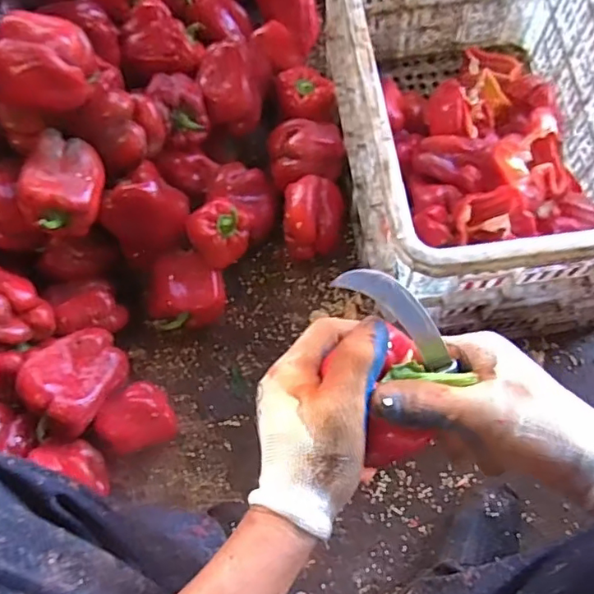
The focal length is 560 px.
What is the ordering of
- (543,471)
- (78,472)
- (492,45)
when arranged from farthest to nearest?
(492,45)
(78,472)
(543,471)

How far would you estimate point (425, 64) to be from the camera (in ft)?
2.964

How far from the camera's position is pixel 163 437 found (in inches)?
26.07

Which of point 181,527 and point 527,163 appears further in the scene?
point 527,163

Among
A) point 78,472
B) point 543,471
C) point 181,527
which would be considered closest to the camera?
point 543,471

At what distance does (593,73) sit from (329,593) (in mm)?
728

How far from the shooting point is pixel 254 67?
0.786m

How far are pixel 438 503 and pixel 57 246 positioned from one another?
1.930 ft

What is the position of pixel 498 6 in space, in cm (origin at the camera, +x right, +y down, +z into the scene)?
(29.1, -40.2, 85.0)

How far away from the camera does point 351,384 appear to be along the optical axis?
311 millimetres

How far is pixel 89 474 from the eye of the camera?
0.645 meters

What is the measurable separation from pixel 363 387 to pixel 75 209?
0.473 metres

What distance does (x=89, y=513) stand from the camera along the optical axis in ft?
1.095

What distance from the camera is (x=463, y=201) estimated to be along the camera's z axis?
2.206 ft

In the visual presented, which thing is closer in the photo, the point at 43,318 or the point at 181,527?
the point at 181,527

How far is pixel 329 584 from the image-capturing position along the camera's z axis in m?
0.640

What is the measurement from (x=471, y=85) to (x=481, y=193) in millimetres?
269

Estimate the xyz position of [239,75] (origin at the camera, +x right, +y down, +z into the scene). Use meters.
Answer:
(-0.071, -0.275, 0.771)

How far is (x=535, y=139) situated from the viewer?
648 millimetres

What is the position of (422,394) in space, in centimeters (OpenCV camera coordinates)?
(7.5, 6.1, 32.0)

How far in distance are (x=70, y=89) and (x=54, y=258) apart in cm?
20.1

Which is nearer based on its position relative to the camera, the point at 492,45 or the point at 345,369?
the point at 345,369

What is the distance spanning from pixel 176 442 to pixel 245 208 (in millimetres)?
328
